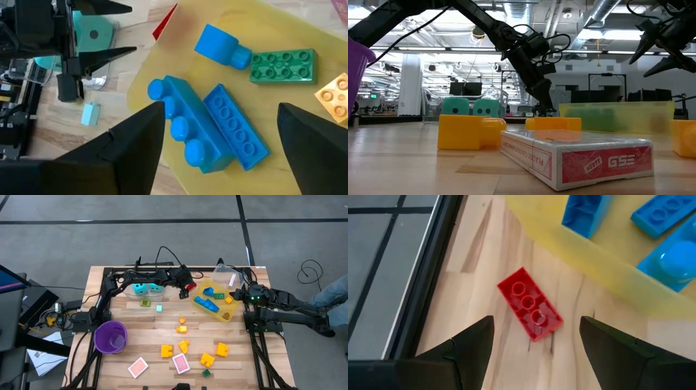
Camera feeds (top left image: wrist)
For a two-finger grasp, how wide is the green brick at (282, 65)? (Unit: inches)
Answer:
About 1.3 inches.
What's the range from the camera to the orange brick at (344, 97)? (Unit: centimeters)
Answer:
Looks like 20.6 centimeters.
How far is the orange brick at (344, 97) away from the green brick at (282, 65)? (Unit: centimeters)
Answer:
Around 6.2 centimeters.
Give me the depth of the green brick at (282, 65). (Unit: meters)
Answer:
Around 0.246 meters.
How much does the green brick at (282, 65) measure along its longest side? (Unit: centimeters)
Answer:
6.8 centimeters.
